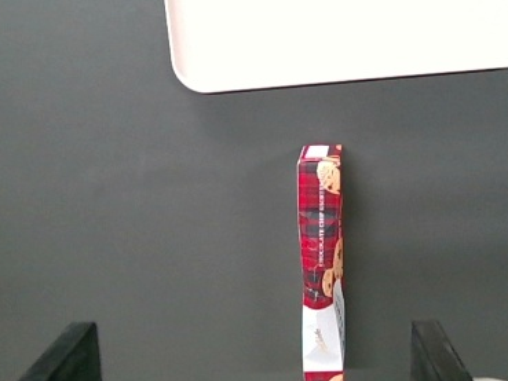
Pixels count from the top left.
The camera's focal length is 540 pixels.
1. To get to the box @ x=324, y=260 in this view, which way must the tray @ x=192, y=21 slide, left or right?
right
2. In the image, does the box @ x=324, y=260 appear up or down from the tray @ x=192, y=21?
down
